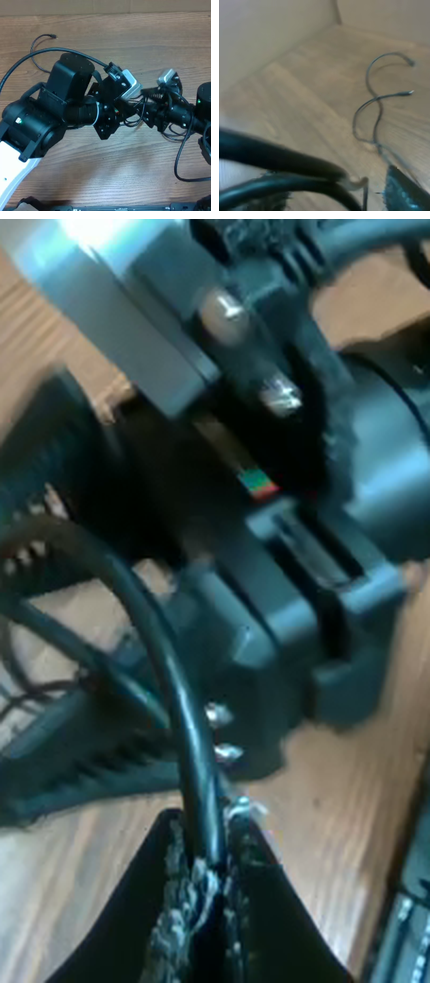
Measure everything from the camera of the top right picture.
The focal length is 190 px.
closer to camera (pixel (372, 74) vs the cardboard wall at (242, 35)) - Pixel (372, 74).
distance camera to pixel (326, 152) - 44 cm.
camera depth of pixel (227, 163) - 54 cm.
